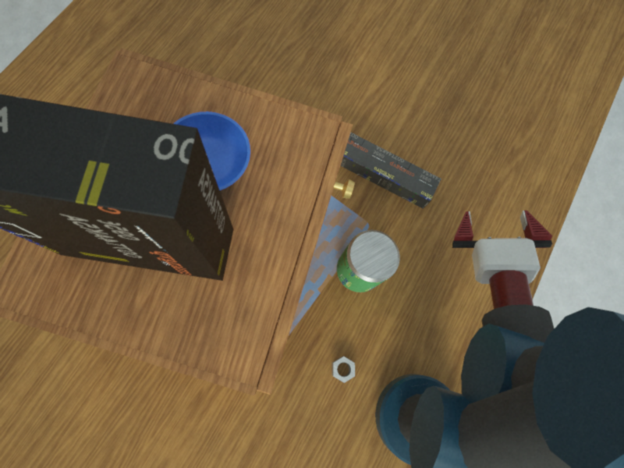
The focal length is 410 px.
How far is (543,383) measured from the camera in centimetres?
27.3

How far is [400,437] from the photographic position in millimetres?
570

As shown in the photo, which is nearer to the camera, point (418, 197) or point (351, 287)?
point (351, 287)

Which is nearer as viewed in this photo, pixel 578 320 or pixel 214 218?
pixel 578 320

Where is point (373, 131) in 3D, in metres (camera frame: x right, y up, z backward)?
(0.110, 0.185, -0.738)

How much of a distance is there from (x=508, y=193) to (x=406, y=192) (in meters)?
0.197

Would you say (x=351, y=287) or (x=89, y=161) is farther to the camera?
(x=351, y=287)

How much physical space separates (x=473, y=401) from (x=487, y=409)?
0.199 ft

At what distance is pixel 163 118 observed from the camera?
0.456 m

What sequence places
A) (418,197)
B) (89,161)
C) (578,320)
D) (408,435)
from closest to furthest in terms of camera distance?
(89,161), (578,320), (408,435), (418,197)

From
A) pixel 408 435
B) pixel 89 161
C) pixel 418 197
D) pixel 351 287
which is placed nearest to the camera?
pixel 89 161

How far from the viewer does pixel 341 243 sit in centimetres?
67.6

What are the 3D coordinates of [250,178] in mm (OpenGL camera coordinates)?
(-67, 61, -446)

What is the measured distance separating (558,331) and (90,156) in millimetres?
308

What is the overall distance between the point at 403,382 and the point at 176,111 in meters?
0.471

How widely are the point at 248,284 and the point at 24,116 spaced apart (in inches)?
9.49

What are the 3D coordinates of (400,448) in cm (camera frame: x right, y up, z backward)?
(12.3, -29.6, -56.7)

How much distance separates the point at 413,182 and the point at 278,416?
0.419 m

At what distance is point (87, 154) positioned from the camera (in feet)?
0.727

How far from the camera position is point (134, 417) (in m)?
0.581

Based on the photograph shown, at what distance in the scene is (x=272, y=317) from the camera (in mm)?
408

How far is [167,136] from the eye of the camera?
228mm

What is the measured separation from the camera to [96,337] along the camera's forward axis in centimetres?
38.9
